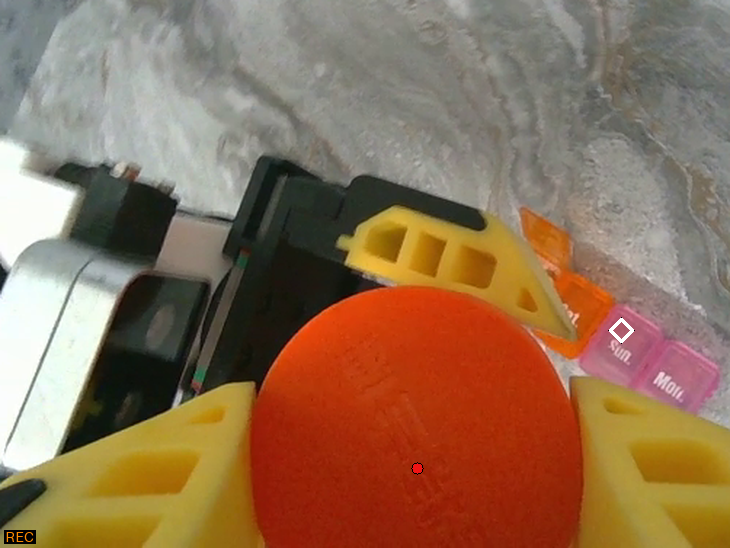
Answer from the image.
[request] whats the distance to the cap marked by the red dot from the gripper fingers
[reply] approximately 1.6 centimetres
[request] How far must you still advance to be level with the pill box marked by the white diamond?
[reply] approximately 15.9 centimetres
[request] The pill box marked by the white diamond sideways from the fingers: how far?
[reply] 10.8 centimetres right
